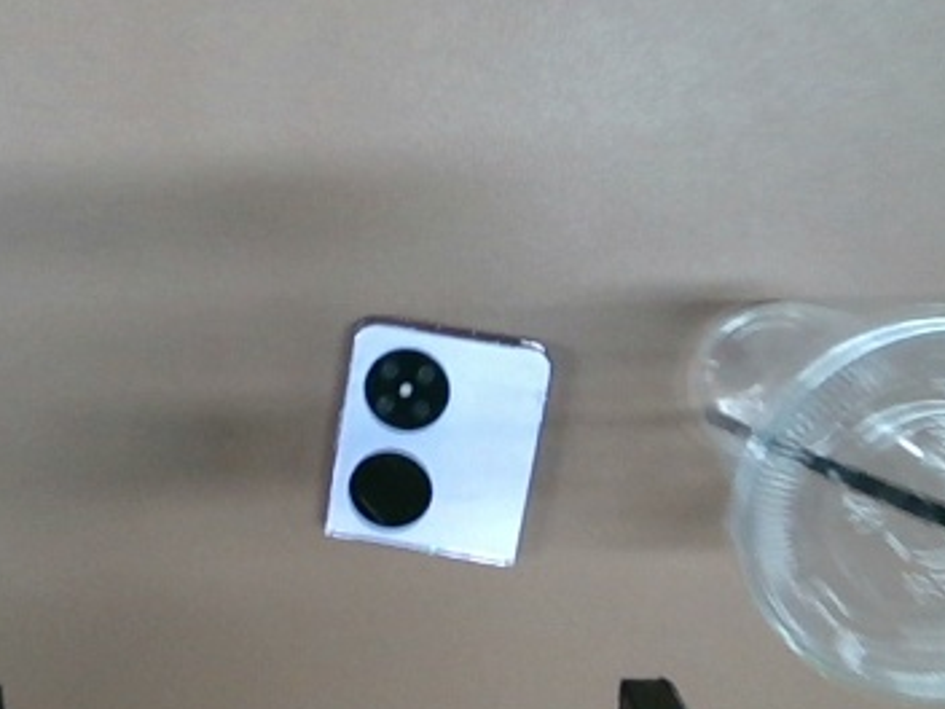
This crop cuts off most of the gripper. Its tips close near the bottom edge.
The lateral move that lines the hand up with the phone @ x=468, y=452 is 45 mm to the right.
